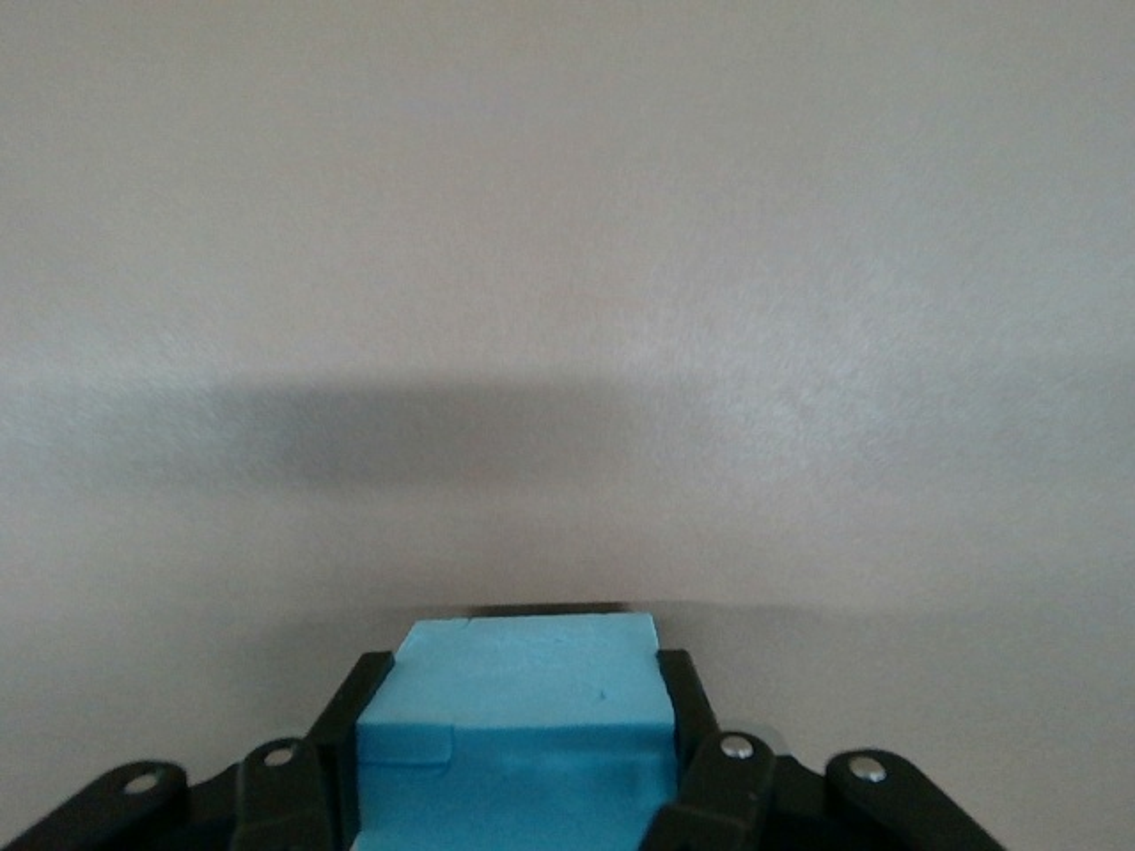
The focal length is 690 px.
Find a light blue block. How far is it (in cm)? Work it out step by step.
Pixel: (518, 734)
Opposite edges: (357, 732), (673, 732)
Apparent span = 673 - 357 = 316 px
Physical span: about 5.8 cm
Distance = focal length * physical span / apparent span = 690 * 5.8 / 316 = 12.7 cm
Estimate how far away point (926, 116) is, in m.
0.182
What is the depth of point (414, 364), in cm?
19.3
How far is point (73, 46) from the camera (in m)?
0.195
